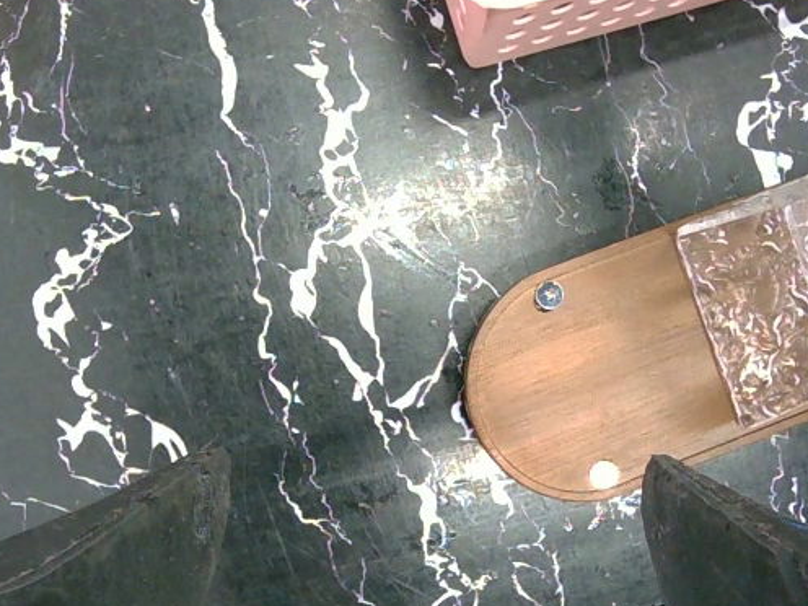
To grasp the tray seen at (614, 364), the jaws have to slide right.
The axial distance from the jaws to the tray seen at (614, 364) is 11.3 cm.
